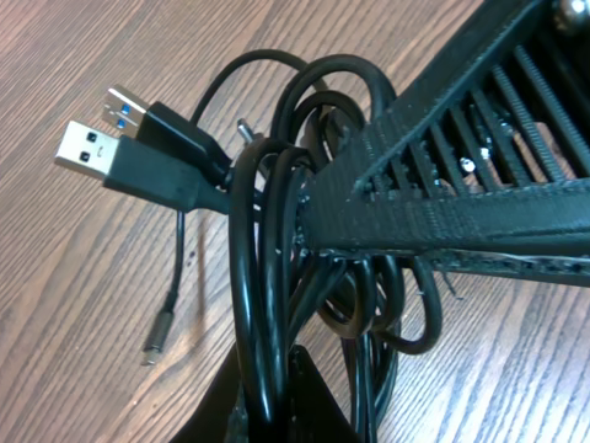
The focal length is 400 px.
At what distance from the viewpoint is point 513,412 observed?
0.851ft

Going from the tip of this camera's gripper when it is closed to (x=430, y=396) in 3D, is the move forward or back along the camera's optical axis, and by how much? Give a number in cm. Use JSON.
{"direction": "forward", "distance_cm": 16.9}

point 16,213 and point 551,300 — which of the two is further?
point 16,213

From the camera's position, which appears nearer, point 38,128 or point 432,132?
point 432,132

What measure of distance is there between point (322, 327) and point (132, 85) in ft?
0.83

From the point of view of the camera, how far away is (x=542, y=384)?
0.26m

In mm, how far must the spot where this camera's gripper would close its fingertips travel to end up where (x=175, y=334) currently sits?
207

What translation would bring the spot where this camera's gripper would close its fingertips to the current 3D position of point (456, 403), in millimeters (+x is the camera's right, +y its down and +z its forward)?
(110, 84, 167)

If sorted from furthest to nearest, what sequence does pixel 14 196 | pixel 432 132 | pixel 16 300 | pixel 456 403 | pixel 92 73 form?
pixel 92 73
pixel 14 196
pixel 16 300
pixel 456 403
pixel 432 132

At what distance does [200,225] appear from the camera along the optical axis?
0.983ft

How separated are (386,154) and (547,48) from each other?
1.31 inches

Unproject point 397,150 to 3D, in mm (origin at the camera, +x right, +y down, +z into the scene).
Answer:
(21, -15, 83)

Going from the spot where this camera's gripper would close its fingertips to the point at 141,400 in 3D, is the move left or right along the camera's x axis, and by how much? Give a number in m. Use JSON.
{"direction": "left", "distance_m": 0.101}

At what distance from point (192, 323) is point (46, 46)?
28.5cm

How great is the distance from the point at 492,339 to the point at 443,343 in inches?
1.28

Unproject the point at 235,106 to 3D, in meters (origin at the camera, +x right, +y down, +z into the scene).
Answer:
(-0.049, -0.094, 0.324)

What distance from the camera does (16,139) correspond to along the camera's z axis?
12.86 inches

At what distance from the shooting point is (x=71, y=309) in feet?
0.94

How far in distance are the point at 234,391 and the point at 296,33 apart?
0.33 metres

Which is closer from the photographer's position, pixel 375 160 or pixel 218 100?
pixel 375 160

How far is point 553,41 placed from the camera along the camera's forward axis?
0.07m

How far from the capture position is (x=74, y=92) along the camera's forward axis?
1.100 ft

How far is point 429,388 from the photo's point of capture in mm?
265

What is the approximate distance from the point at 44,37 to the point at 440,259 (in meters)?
0.41

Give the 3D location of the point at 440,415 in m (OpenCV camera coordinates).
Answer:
(0.094, 0.125, 0.261)

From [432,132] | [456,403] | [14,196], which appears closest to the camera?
[432,132]

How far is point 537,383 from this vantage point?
263 millimetres
